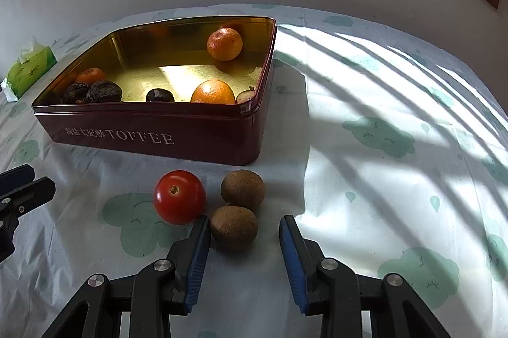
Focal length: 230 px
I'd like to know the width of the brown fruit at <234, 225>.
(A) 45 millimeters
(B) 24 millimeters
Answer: (B)
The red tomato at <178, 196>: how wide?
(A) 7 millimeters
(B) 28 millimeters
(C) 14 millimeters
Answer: (B)
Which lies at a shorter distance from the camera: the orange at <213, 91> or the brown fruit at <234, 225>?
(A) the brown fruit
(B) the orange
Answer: (A)
